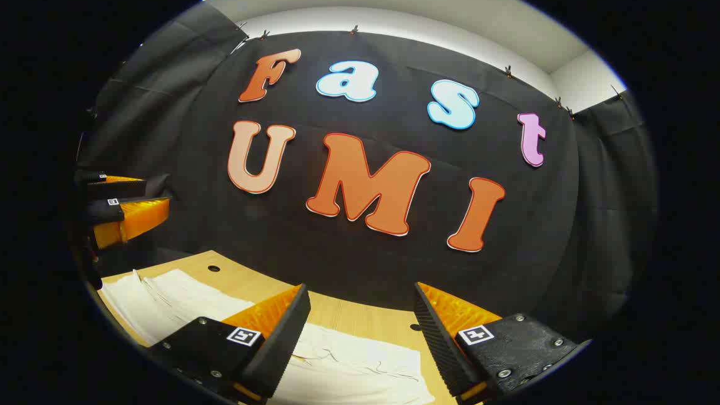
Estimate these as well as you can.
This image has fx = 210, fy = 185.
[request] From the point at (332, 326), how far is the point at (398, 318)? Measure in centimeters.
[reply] approx 29 centimeters
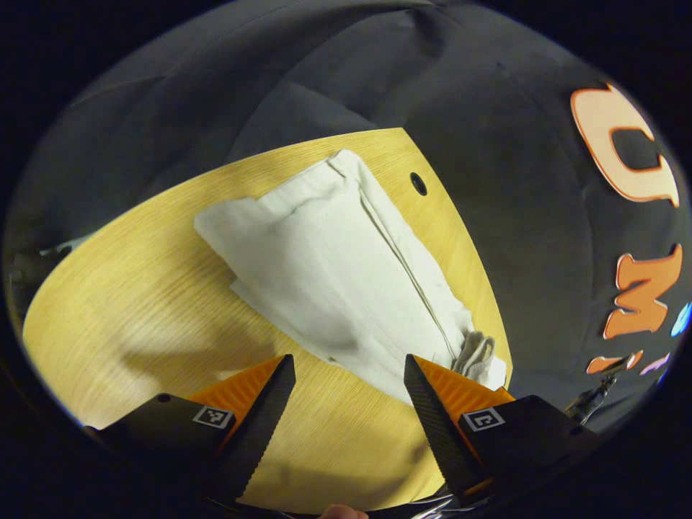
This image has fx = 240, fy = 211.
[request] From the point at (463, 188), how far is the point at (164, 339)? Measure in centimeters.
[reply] approx 65 centimeters
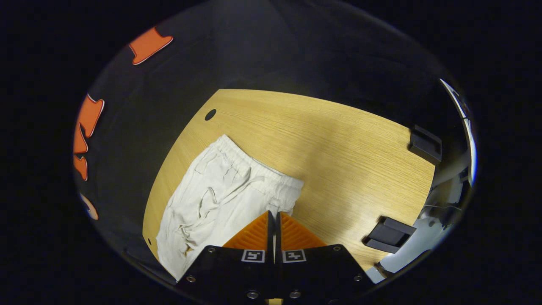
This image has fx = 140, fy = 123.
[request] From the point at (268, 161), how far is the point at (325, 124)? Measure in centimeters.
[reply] approx 13 centimeters
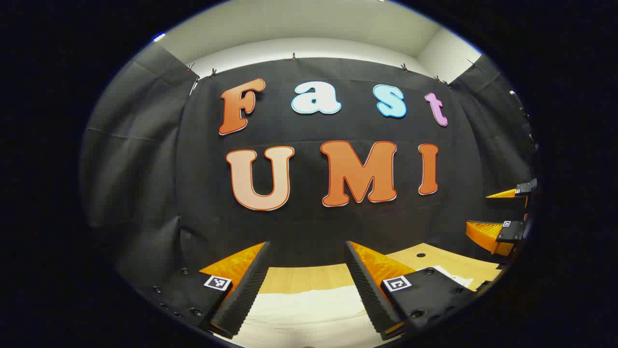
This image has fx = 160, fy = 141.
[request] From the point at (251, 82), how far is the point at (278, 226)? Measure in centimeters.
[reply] approx 100 centimeters
